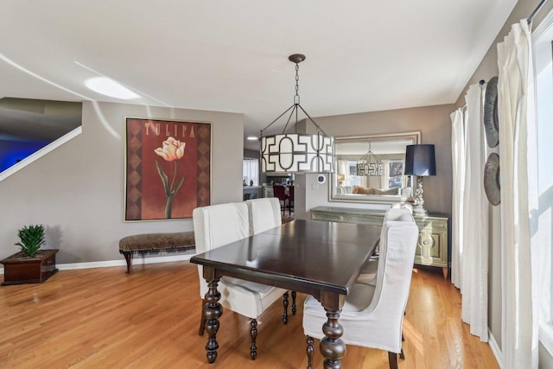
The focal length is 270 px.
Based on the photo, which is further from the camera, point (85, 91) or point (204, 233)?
point (85, 91)

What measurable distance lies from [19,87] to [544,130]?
501 cm

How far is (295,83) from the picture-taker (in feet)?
9.93

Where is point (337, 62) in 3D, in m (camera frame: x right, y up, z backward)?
(0.57, 1.14, -2.47)

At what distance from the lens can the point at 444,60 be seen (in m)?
2.43

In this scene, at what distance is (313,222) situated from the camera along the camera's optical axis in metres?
3.11

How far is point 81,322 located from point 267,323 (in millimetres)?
1684

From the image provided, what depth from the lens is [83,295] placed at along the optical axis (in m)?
2.96

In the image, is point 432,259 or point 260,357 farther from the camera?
point 432,259

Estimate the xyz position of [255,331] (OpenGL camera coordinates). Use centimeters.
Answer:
(-15, -106, -192)

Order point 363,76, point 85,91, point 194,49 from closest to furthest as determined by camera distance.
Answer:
point 194,49 → point 363,76 → point 85,91

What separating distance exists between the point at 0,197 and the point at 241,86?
11.7 ft

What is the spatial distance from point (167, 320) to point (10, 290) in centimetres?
216

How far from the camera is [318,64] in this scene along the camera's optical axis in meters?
2.51

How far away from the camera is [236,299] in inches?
75.4

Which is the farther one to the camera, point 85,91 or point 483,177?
point 85,91

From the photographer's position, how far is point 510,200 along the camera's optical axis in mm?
1426

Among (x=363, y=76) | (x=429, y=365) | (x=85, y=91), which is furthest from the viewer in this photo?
(x=85, y=91)

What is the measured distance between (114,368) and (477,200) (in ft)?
9.85

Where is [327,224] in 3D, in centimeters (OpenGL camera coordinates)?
(59, -45, -302)

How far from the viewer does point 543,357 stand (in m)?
1.31

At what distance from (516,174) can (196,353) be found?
2336 millimetres

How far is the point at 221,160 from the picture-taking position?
4363mm
